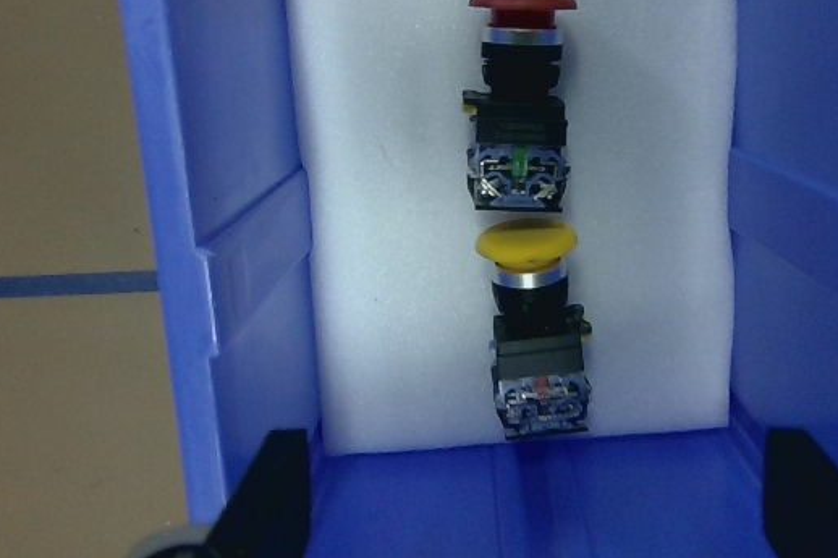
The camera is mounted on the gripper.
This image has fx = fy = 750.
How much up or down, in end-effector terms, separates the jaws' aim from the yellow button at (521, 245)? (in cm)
up by 1.8 cm
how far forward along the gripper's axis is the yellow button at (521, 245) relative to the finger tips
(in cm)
12.0 cm
